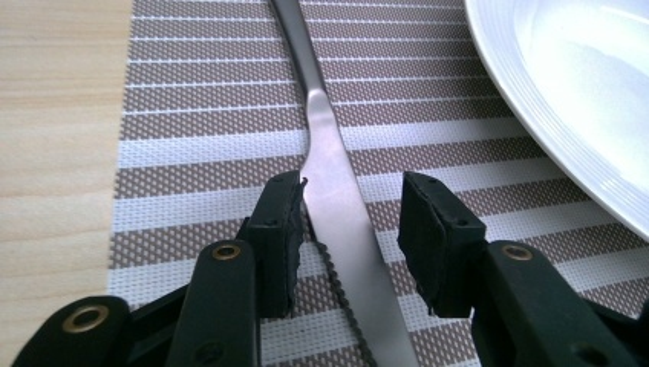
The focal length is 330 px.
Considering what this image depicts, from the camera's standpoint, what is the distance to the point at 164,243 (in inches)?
4.11

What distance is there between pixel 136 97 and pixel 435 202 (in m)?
0.12

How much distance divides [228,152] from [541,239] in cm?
12.5

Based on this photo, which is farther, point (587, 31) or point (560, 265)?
point (587, 31)

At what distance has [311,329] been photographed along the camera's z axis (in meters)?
0.10

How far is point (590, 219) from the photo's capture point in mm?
137

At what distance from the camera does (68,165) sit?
110 mm

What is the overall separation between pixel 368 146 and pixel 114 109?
0.318 ft

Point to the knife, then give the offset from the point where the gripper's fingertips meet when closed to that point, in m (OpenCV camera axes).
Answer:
(345, 222), offset (-0.002, 0.006, 0.004)

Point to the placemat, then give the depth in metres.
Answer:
(190,153), 0.119 metres

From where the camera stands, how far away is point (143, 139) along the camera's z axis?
11.8 centimetres

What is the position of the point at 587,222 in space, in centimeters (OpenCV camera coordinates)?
(10.9, 1.6, 13.6)

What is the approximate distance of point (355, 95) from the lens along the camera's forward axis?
0.14 metres

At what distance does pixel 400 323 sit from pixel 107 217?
99 mm

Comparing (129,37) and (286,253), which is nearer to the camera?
(286,253)

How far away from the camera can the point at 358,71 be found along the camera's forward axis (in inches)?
5.96

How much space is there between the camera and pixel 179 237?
106mm

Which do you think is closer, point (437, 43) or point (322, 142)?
point (322, 142)

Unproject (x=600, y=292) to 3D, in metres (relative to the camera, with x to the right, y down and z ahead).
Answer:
(0.104, 0.041, 0.124)
